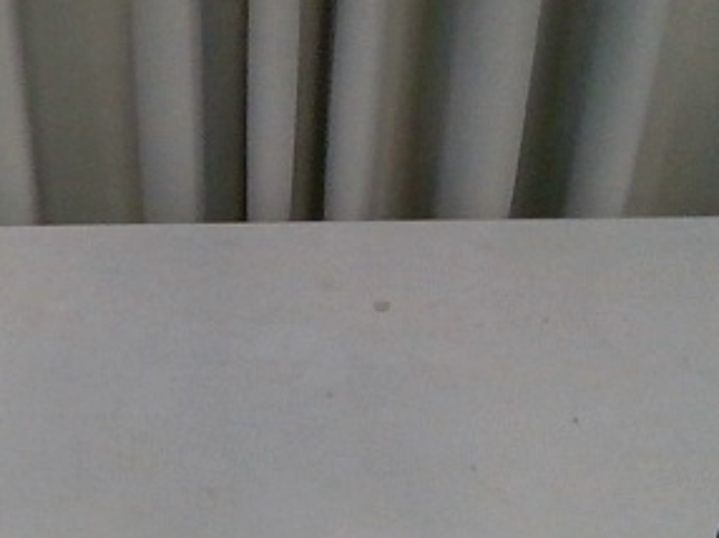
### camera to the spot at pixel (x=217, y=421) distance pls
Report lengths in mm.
Around 399 millimeters

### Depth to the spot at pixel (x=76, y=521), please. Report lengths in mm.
Around 340 millimeters

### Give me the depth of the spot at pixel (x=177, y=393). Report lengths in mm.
Around 415 millimeters

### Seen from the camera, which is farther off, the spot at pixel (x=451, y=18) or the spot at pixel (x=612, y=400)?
The spot at pixel (x=451, y=18)

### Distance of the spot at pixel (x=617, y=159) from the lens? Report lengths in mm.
Around 591 millimeters

